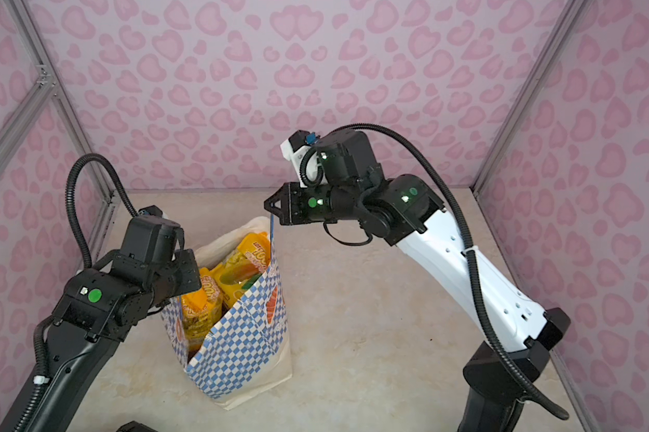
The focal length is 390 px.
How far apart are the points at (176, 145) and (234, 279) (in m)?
0.515
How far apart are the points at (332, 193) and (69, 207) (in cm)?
34.0
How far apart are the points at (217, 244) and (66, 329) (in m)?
0.395
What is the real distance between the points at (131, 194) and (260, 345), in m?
0.725
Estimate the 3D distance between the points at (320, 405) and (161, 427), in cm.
33.4
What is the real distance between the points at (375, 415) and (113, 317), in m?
0.630
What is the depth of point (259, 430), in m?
0.807
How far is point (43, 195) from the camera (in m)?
0.950
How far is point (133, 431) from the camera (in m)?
0.660
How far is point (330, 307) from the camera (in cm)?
97.3
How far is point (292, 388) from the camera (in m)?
0.849
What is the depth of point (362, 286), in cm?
101.0
